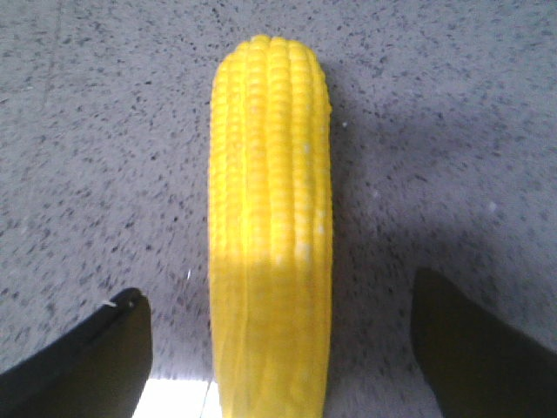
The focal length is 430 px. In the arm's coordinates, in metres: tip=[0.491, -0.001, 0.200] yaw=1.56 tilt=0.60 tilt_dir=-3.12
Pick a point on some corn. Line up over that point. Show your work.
Corn: at (270, 163)
Where the gripper would land: (288, 313)
Gap right in the picture ≈ -0.005 m
Gap up in the picture ≈ 0.053 m
Picture right, in the arm's axes = (cos(yaw), sin(yaw)) = (cos(1.56), sin(1.56)) = (0.011, 1.000)
Picture up, in the arm's axes = (-sin(yaw), cos(yaw)) = (-1.000, 0.011)
Move = gap right × picture right + gap up × picture up = -0.005 × (0.011, 1.000) + 0.053 × (-1.000, 0.011) = (-0.053, -0.004) m
Target = tip + move = (0.491, -0.001) + (-0.053, -0.004) = (0.438, -0.005) m
Length of the move = √((-0.053)² + (-0.004)²) = 0.053 m
Lined up to begin with (within 0.02 m)? 0.053 ≥ 0.02, so no
